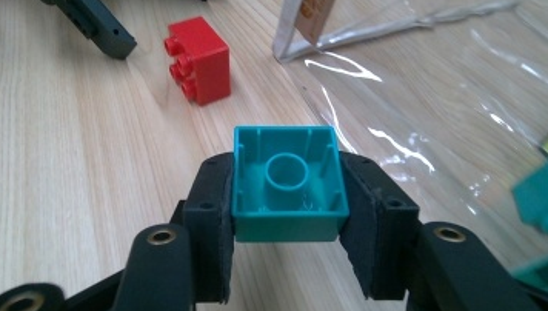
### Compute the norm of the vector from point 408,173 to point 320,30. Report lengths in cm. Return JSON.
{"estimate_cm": 8.1}

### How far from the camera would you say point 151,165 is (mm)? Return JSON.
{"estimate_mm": 153}

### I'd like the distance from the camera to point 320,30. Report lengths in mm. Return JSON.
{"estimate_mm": 167}

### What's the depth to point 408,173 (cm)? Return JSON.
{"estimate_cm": 16.2}

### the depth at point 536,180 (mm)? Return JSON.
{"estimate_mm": 147}

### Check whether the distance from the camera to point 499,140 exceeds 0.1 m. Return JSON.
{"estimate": true}

